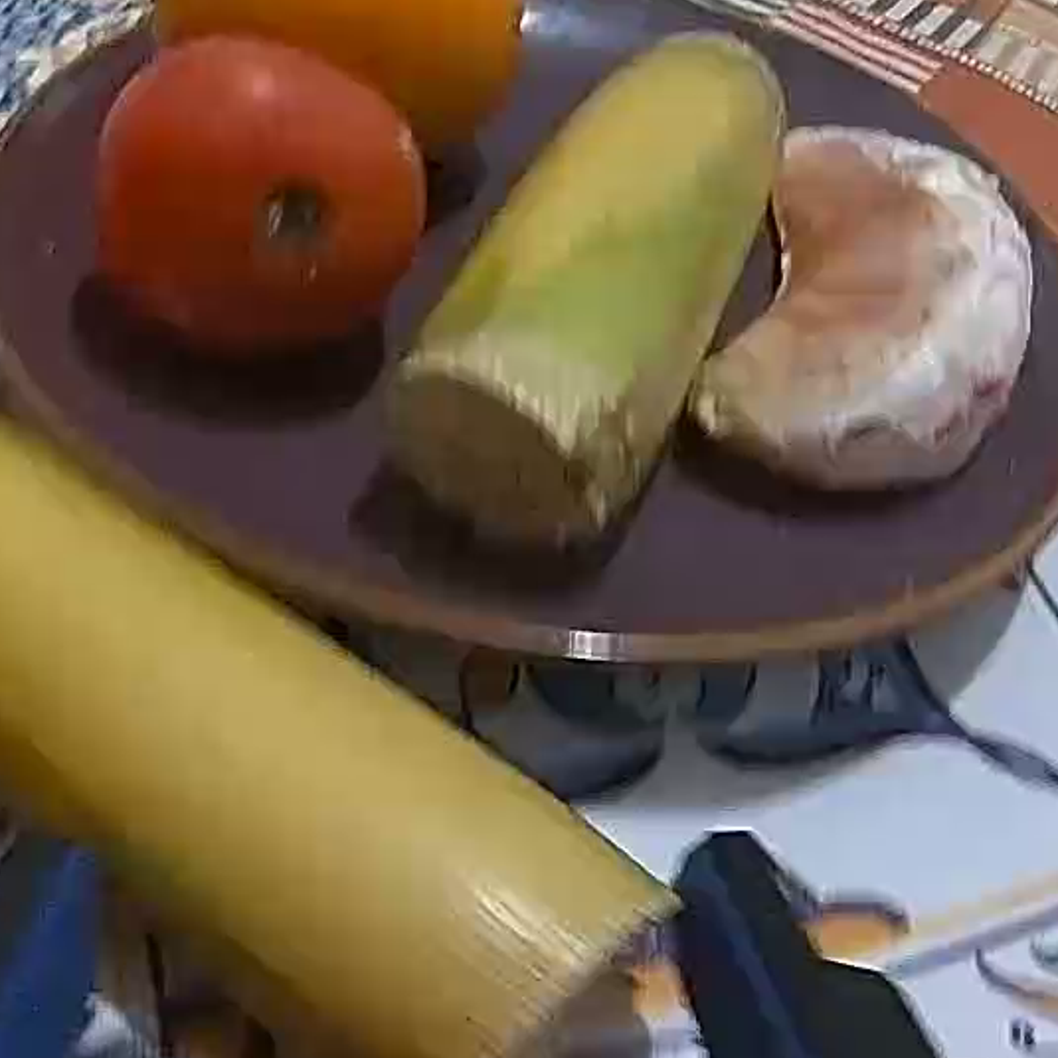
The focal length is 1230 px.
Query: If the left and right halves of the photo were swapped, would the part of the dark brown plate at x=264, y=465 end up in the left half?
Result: no
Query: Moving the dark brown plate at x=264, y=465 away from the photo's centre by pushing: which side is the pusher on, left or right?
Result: right
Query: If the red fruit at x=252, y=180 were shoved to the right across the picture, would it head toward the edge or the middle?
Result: the middle
